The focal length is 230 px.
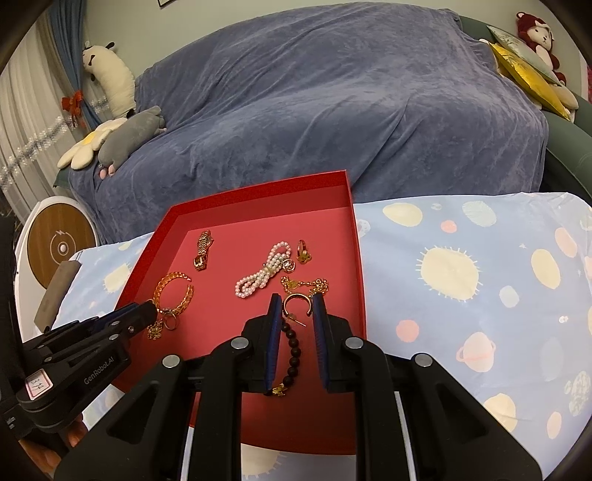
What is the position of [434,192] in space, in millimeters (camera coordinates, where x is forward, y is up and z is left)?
(601, 147, -426)

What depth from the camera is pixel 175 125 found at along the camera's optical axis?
95.2cm

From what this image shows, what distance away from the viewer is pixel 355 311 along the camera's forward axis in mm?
173

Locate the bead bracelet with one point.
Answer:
(294, 348)

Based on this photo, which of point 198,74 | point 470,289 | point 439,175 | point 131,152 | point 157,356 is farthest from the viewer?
point 198,74

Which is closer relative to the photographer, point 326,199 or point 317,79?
point 326,199

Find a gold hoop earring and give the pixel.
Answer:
(296, 305)

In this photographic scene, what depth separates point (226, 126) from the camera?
2.211 ft

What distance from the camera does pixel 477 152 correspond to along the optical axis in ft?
1.677

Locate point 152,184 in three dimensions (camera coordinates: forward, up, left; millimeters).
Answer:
(735, 214, 557)

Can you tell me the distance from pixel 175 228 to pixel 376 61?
3.301 ft

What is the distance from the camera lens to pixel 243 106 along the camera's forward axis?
811 millimetres

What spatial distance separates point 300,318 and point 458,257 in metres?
0.164

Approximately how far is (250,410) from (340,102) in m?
0.721

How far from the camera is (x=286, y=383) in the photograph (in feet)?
0.465

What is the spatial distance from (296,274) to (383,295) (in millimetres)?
82

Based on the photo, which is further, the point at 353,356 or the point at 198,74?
the point at 198,74

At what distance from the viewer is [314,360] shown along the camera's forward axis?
155mm

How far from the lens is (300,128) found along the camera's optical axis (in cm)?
59.4
